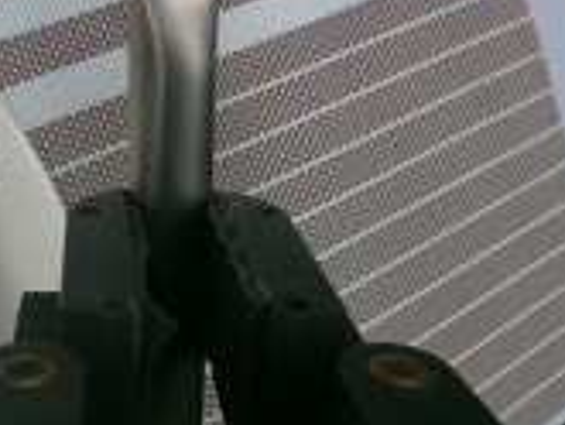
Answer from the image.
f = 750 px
the spot at pixel (83, 56) depth value - 18.1 centimetres
d(the spot at pixel (412, 258), the spot at pixel (148, 145)) - 16.0 centimetres
farther from viewpoint the spot at pixel (446, 125) vs the spot at pixel (70, 416) - The spot at pixel (446, 125)
est. distance the spot at pixel (142, 39) to the spot at pixel (446, 125) - 17.5 centimetres
